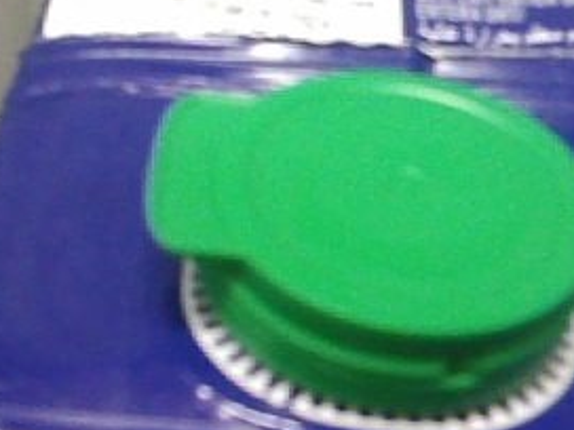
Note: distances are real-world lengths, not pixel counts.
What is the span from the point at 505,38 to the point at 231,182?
0.042 m

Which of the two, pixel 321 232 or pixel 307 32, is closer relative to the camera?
pixel 321 232

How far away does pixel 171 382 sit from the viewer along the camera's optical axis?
73 mm

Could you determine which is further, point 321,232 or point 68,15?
point 68,15

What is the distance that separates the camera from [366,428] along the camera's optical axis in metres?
0.069

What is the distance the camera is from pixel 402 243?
0.072 metres

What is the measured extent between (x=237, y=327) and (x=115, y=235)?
1.5 centimetres

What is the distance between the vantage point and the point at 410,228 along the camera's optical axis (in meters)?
0.073

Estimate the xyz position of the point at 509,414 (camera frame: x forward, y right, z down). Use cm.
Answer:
(7.0, 1.5, 1.3)

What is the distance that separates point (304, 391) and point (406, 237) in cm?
1.3

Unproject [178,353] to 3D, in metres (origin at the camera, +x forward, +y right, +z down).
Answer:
(0.074, -0.008, 0.010)

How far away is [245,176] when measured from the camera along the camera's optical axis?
77mm

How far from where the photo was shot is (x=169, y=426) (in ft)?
0.230

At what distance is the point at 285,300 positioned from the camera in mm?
70

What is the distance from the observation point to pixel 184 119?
8.3 cm

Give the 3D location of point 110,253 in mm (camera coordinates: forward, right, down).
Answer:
(82, -14, 3)

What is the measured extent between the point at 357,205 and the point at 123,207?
0.022m

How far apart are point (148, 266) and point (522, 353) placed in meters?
0.029

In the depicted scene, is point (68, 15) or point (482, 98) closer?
point (482, 98)

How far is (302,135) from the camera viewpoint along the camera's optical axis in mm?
80
